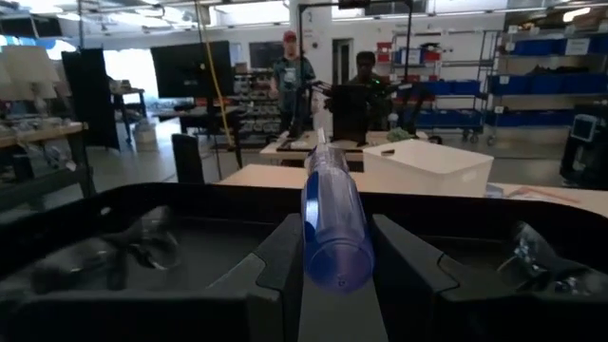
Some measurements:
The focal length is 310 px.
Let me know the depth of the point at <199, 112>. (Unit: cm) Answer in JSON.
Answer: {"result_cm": 258.3}
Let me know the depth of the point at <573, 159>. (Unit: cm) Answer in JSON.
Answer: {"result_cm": 320.1}
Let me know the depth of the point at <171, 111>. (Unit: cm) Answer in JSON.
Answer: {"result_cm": 274.2}
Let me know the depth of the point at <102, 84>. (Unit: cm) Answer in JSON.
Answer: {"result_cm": 410.1}
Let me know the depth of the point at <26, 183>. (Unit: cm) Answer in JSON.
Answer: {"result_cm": 191.8}
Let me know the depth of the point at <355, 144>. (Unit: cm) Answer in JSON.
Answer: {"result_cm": 218.9}
